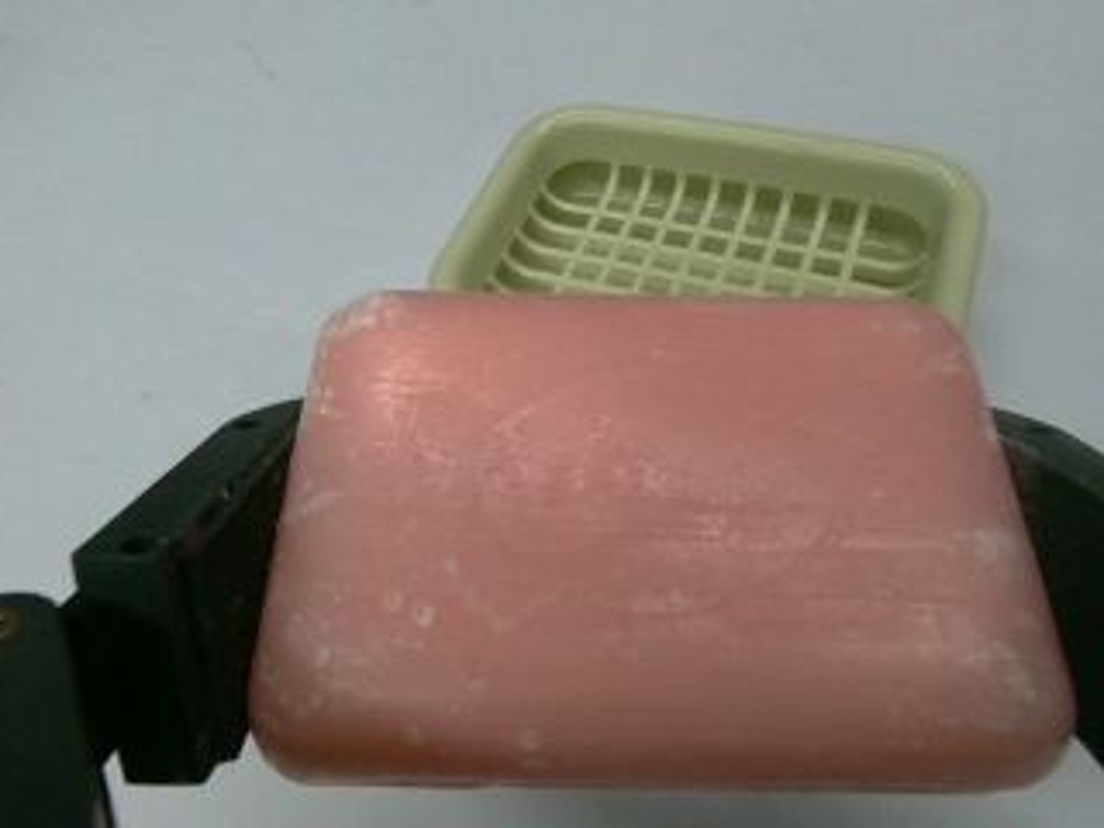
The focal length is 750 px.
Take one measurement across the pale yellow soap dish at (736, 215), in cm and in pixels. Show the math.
Actual span ≈ 12.1 cm
Opposite edges: (480, 195), (982, 231)
Span in the image = √((982 - 480)² + (231 - 195)²) = 503 px
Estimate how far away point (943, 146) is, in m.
0.227
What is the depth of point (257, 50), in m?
0.314
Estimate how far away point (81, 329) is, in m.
0.240
